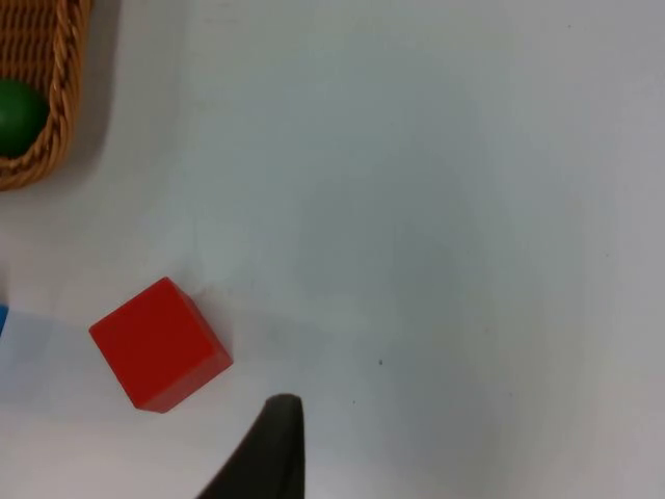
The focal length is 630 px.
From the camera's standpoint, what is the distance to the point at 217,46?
432 millimetres

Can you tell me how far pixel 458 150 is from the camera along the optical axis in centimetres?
40.4

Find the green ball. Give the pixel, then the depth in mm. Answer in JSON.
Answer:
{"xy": [18, 113], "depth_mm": 359}

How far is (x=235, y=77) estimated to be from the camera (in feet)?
1.39

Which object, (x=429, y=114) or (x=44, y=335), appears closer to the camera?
(x=44, y=335)

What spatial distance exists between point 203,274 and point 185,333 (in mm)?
68

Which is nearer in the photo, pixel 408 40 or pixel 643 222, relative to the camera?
pixel 643 222

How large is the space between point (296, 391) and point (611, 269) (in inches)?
7.84

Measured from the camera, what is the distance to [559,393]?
0.36 meters

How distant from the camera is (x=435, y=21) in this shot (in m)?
0.43

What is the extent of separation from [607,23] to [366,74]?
166 millimetres

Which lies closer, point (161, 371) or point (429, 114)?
point (161, 371)

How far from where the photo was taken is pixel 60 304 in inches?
15.04

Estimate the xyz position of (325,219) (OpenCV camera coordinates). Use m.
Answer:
(-0.003, -0.030, 0.393)

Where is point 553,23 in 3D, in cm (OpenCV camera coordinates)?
(14.9, -16.4, 43.0)

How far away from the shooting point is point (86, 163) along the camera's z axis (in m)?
0.41

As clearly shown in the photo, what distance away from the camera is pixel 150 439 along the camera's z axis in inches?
14.08

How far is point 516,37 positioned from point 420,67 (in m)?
0.07

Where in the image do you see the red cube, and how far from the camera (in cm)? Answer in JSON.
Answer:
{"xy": [158, 344], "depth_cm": 32.2}
